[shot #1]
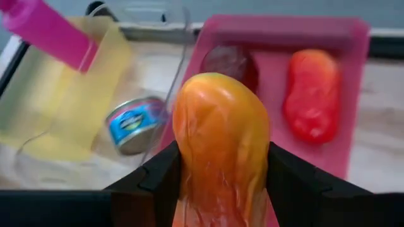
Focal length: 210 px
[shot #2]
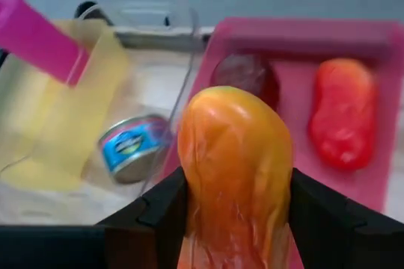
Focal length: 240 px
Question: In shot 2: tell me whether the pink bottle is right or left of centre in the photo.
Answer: left

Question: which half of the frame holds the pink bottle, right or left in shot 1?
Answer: left

